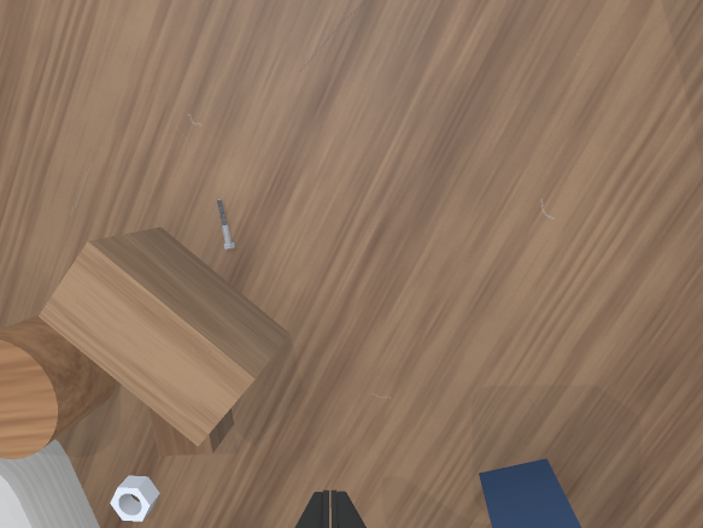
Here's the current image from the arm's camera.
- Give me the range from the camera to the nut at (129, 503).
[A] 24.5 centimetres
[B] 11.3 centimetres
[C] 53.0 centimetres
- [A]
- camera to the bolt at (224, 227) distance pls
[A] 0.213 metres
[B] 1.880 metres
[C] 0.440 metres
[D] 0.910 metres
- [A]
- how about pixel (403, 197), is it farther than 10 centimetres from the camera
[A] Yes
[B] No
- [A]
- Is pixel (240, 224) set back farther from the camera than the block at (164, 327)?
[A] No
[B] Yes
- [B]
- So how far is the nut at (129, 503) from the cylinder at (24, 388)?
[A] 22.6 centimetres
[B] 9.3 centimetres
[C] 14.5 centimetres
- [B]
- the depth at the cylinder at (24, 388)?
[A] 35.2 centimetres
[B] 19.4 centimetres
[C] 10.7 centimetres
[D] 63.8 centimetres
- [B]
